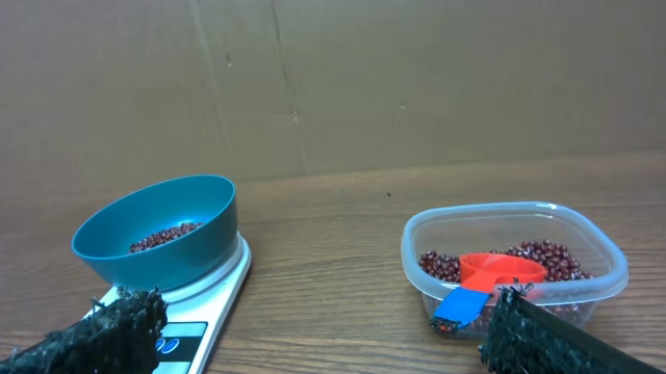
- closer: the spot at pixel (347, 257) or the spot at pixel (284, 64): The spot at pixel (347, 257).
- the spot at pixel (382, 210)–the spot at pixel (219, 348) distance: 280 millimeters.
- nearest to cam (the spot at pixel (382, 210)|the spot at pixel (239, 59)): The spot at pixel (382, 210).
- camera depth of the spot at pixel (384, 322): 313 millimeters.
